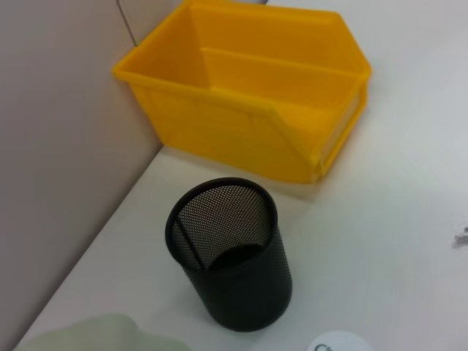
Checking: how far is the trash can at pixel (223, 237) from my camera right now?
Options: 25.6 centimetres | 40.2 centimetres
40.2 centimetres
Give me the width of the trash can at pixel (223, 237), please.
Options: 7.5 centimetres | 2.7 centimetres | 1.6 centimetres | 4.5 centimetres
7.5 centimetres
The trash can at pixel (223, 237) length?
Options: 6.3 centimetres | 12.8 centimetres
12.8 centimetres
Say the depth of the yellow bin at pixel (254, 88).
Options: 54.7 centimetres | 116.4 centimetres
54.7 centimetres
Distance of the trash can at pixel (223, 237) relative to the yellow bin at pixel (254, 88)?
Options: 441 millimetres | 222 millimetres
222 millimetres
